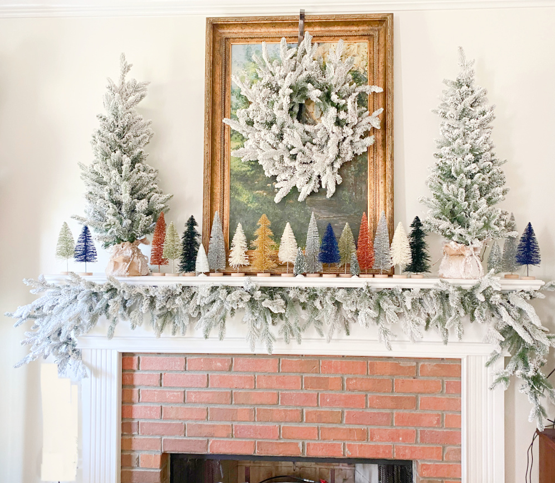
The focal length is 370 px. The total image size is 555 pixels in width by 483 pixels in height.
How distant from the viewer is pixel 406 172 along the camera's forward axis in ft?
5.24

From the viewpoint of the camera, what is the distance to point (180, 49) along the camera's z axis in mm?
1670

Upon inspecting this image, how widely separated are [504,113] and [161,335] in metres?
1.72

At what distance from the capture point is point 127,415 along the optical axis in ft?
5.13

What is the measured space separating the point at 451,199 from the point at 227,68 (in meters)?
1.09

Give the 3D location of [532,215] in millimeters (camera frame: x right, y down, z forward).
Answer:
(1076, -110, 1569)

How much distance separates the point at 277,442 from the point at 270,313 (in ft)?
1.85

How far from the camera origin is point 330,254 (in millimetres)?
1448

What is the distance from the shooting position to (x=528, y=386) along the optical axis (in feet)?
4.47

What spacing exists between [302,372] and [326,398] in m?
0.14

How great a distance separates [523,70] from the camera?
1596mm

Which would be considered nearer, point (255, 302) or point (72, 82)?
point (255, 302)

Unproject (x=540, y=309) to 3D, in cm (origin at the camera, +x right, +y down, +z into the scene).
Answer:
(110, 28, 155)

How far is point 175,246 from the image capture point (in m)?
1.49

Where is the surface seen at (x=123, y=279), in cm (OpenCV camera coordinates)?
(-59, 15, 143)

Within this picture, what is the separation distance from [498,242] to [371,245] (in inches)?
22.7

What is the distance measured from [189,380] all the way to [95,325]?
0.45m

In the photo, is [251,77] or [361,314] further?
[251,77]

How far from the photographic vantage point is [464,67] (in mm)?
1454

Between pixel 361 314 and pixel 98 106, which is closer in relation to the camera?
pixel 361 314

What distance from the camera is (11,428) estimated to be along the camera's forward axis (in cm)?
166
